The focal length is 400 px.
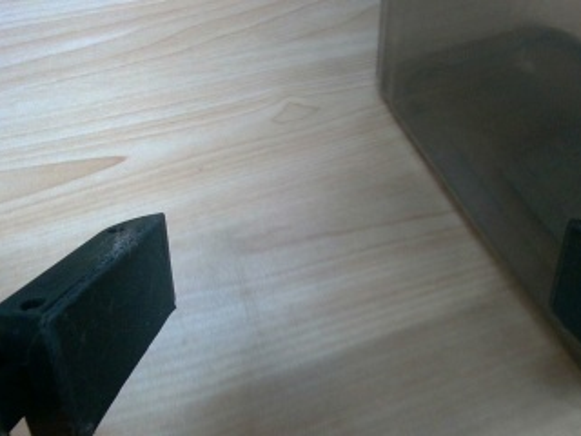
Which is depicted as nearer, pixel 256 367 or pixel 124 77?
pixel 256 367

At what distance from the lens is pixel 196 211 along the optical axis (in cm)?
15.3

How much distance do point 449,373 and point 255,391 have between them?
0.201 ft

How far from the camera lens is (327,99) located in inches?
7.16

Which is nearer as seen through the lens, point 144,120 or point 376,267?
point 376,267

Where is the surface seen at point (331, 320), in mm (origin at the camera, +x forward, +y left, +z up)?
(131, -14, -34)

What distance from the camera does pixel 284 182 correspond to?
159 mm

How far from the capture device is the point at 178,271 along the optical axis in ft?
0.46

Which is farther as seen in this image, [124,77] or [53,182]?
[124,77]

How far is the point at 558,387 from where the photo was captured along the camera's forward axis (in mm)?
117

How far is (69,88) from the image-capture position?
0.618 feet

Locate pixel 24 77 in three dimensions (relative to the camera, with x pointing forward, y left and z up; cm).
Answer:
(19.2, 12.2, 6.5)

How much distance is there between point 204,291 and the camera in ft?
0.45

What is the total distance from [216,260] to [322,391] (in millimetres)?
57

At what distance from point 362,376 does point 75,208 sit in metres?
0.12

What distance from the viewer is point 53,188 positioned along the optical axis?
16.1 cm

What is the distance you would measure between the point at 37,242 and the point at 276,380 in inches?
3.92
